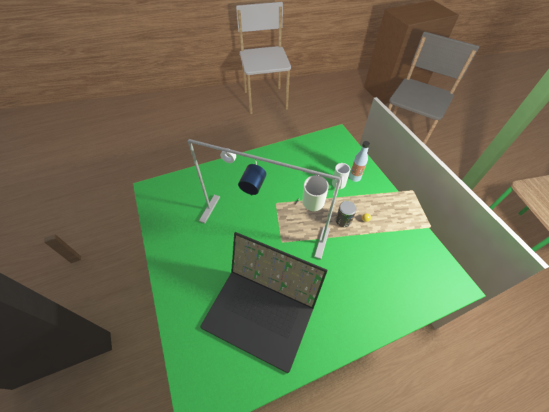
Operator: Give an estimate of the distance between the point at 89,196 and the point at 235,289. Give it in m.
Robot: approximately 1.93 m
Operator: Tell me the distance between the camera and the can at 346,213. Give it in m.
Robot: approximately 1.27 m
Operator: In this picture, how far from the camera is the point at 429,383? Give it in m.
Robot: approximately 1.70 m
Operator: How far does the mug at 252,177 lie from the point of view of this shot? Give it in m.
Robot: approximately 1.02 m
